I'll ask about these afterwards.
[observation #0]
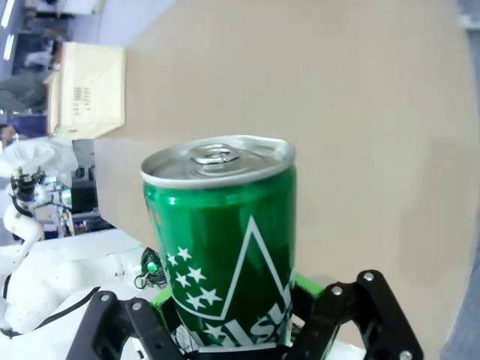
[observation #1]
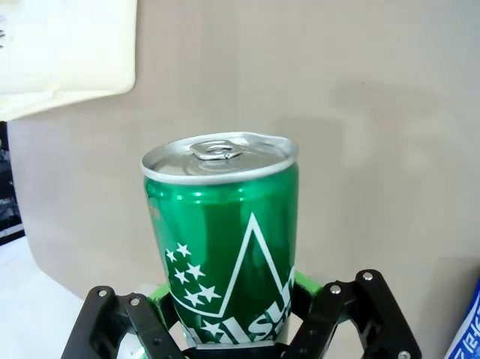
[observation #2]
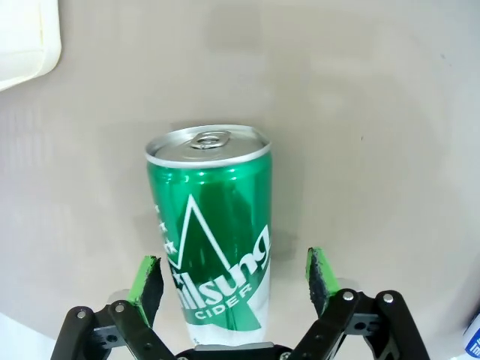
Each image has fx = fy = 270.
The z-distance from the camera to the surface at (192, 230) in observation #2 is 10 cm.
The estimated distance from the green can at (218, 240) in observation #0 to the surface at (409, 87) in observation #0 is 26 cm.
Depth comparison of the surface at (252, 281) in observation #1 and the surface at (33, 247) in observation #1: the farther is the surface at (33, 247) in observation #1.
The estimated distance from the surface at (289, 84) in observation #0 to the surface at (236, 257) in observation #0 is 30 cm.
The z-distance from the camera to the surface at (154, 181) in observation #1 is 8 cm.
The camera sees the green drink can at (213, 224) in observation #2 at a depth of 10 cm.
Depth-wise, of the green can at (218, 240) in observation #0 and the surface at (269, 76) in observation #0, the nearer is the green can at (218, 240) in observation #0.
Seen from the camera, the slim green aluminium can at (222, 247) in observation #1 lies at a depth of 8 cm.
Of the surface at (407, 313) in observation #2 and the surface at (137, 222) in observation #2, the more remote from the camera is the surface at (137, 222) in observation #2.
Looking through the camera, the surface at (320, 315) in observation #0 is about 9 cm away.
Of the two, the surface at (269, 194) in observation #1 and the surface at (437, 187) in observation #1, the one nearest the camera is the surface at (269, 194) in observation #1.
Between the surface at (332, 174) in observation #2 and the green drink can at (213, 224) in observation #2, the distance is 7 cm.
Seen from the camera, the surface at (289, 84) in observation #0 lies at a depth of 33 cm.
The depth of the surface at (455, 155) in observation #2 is 12 cm.
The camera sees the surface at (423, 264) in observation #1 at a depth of 18 cm.
